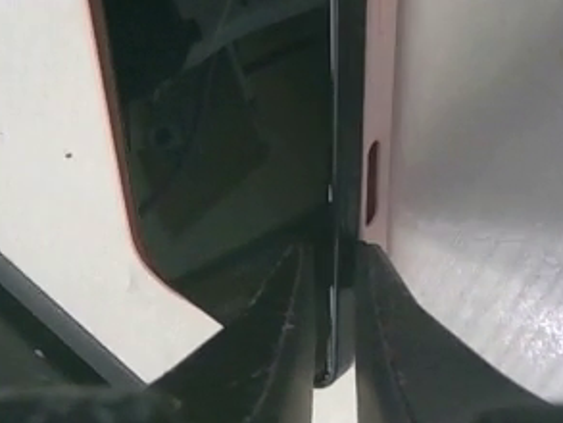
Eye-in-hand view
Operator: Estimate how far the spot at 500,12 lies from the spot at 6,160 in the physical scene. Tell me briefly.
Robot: The straight-line distance between the spot at 6,160 and the spot at 500,12 is 178 mm.
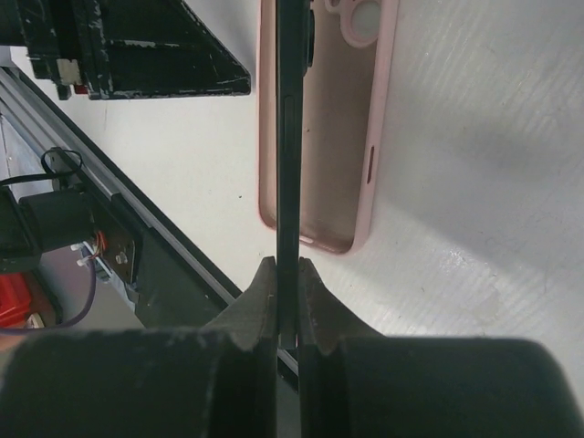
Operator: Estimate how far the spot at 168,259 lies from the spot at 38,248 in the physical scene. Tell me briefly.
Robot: The straight-line distance between the spot at 38,248 and the spot at 168,259 is 137 mm.
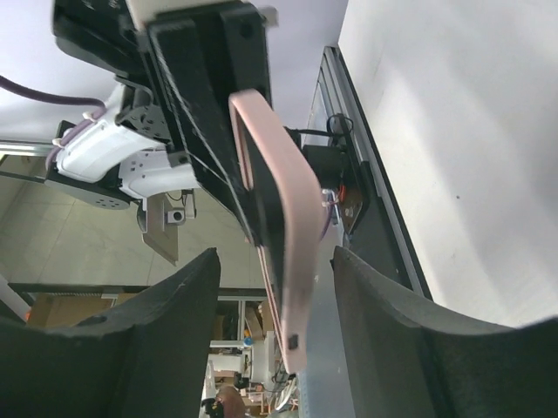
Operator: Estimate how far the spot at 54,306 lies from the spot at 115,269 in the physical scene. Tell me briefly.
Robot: The straight-line distance between the spot at 115,269 and the spot at 54,306 is 524 mm.
